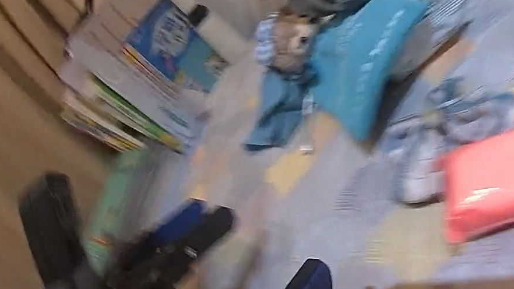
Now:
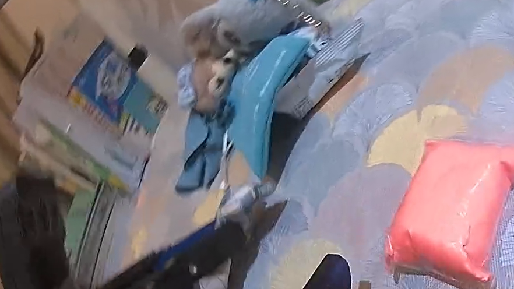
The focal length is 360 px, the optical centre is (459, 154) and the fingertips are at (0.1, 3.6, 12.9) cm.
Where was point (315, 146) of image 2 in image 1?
[421, 110]
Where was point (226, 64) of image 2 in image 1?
[312, 24]
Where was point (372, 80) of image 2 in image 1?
[478, 47]
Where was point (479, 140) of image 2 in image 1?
out of view
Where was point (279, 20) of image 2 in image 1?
out of view
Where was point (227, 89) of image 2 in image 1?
[311, 49]
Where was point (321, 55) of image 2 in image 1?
[430, 18]
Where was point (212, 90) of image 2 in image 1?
[294, 49]
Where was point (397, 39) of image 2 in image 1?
[499, 10]
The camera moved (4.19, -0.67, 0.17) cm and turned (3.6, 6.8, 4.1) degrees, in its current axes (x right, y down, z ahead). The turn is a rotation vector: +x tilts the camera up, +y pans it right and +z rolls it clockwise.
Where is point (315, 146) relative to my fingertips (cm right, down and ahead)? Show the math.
In image 1: (421, 110)
Lens distortion: too large to triangulate
Depth by eye ≈ 23.1 cm
Right of the camera ≈ -9.8 cm
Down from the camera ≈ -0.6 cm
Offset = (right, down, depth) − fingertips = (-9.8, -0.6, 23.1) − (0.1, 3.6, 12.9) = (-9.9, -4.2, 10.2) cm
If I closed now, would that point be between the fingertips? no
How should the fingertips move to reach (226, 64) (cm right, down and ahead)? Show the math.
In image 1: (312, 24)
Lens distortion: too large to triangulate
Depth by eye ≈ 24.4 cm
Right of the camera ≈ -19.1 cm
Down from the camera ≈ -7.4 cm
Offset = (right, down, depth) − fingertips = (-19.1, -7.4, 24.4) − (0.1, 3.6, 12.9) = (-19.2, -11.0, 11.5) cm
If I closed now, would that point be between the fingertips? no
